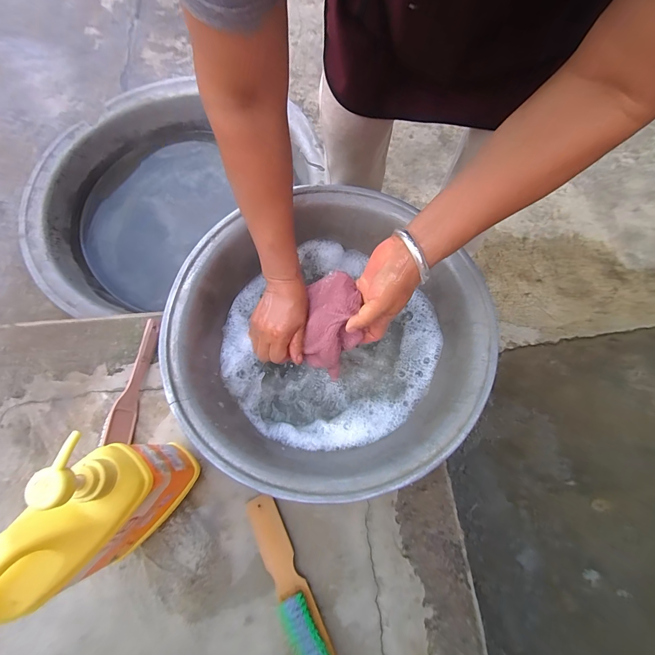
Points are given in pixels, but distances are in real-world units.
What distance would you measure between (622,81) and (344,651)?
638 mm

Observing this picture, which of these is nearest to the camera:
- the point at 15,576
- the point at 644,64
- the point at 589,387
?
the point at 644,64

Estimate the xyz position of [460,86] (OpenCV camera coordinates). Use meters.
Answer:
(0.188, -0.341, 0.449)

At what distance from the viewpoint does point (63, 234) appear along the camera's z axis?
0.84 m

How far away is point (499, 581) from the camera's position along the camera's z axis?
2.394 feet

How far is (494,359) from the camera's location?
383 mm

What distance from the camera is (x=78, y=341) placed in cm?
51.8

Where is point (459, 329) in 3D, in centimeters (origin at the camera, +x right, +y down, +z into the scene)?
(17.8, 0.3, 42.8)

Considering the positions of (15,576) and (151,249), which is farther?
(151,249)

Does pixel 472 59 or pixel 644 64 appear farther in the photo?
pixel 472 59

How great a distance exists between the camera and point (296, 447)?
42.3 centimetres

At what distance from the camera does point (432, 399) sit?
0.42 metres

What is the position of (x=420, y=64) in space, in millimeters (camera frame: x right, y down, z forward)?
(126, -357, 431)

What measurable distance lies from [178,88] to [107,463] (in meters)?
1.09

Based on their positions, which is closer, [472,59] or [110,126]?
[472,59]

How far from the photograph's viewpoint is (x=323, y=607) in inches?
16.07

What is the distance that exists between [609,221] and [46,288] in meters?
1.58

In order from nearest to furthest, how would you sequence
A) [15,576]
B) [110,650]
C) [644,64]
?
[644,64], [15,576], [110,650]

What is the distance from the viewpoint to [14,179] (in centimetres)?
111.3

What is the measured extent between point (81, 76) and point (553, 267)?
1.91 metres

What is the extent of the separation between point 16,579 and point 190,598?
0.23 metres

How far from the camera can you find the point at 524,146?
27.4 centimetres

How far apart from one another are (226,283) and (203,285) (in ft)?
0.15
